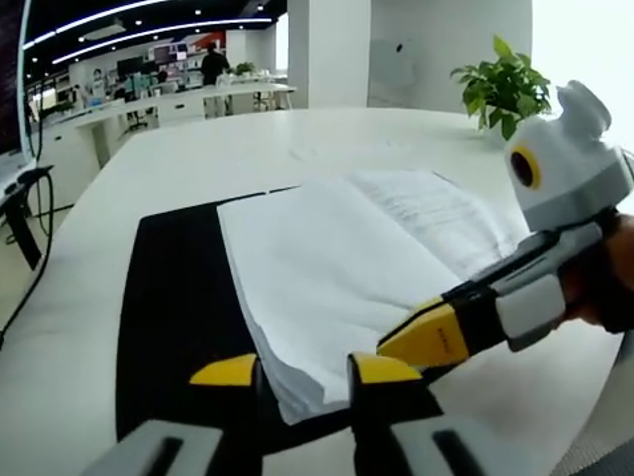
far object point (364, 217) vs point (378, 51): Point (378, 51)
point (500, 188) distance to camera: 44.8 cm
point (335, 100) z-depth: 276.3 cm
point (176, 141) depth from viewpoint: 66.8 cm
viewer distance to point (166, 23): 430.3 cm
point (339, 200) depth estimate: 35.8 cm
